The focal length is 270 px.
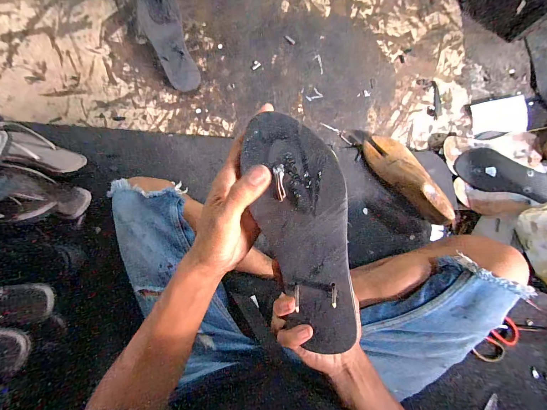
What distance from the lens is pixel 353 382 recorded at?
13.16 inches

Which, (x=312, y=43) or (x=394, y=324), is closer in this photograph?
(x=394, y=324)

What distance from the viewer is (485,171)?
567 millimetres

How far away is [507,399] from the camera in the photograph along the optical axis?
0.53 metres

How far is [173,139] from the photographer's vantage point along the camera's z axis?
0.60m

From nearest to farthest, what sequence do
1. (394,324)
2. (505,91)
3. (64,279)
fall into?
(394,324)
(64,279)
(505,91)

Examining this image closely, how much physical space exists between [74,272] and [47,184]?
0.18 metres

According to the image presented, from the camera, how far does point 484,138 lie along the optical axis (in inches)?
22.96

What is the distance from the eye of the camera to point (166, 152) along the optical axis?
23.47 inches

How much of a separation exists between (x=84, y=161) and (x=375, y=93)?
0.66 m

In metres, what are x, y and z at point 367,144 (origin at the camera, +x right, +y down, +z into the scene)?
(0.201, -0.129, 0.574)

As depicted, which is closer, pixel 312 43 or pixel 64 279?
pixel 64 279

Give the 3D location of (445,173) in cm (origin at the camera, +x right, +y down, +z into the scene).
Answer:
(35.7, -6.5, 55.9)

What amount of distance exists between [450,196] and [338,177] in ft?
1.45

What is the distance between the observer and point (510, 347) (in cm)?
53.4

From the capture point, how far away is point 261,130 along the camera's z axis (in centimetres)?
25.4

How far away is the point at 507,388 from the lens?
0.53m

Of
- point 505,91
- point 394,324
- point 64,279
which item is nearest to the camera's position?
point 394,324

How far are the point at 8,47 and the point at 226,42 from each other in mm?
508

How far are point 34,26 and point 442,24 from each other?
970mm

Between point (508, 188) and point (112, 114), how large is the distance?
0.89 m

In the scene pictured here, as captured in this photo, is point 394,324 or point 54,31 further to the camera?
point 54,31

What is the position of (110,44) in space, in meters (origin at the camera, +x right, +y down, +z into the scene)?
(-0.387, -0.381, 0.637)
